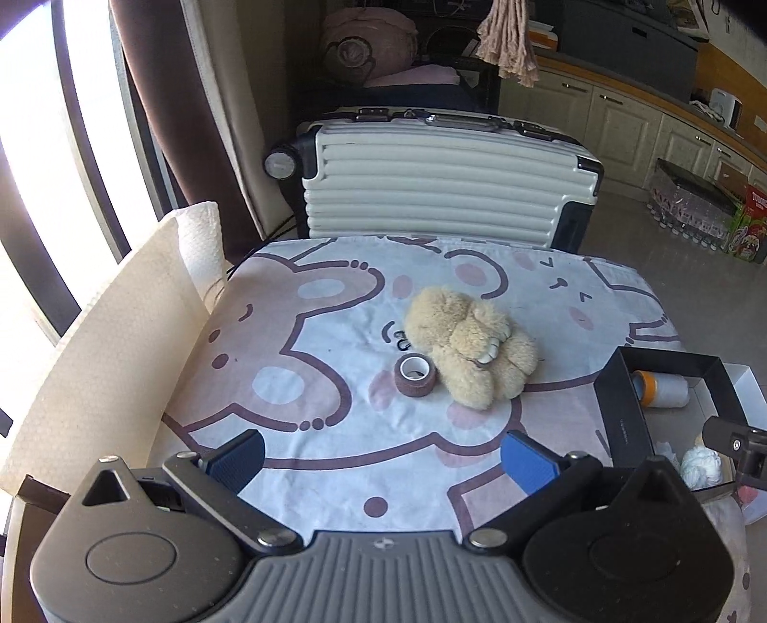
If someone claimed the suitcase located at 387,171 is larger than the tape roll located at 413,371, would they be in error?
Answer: no
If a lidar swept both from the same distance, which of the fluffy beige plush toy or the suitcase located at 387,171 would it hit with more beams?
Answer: the suitcase
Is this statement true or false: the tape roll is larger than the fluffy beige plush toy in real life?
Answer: false
